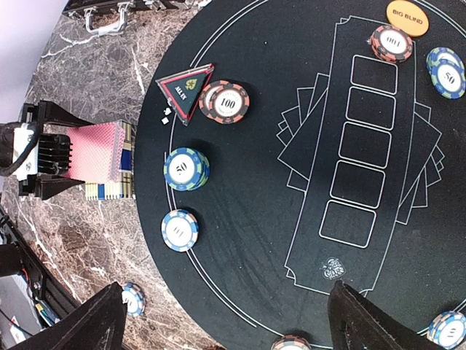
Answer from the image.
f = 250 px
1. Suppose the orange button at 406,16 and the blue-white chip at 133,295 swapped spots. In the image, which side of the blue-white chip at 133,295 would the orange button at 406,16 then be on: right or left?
left
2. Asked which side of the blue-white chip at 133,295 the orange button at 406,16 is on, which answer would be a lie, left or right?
left
